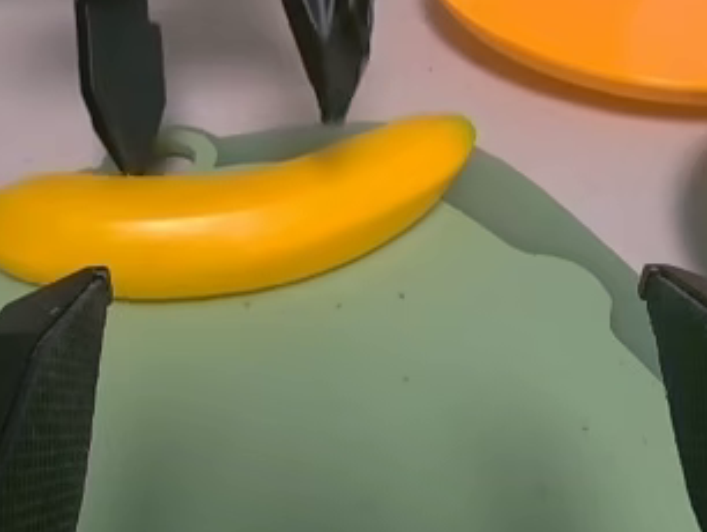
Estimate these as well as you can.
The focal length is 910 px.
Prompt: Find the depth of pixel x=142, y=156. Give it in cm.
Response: The depth is 27.4 centimetres.

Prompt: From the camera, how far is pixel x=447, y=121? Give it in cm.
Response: About 28.5 centimetres.

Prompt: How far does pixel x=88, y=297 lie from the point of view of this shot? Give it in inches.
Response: 4.6 inches.

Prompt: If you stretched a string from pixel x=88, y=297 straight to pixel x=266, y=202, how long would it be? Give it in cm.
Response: Looks like 13.7 centimetres.

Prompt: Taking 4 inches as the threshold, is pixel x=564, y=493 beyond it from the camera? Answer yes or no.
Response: Yes

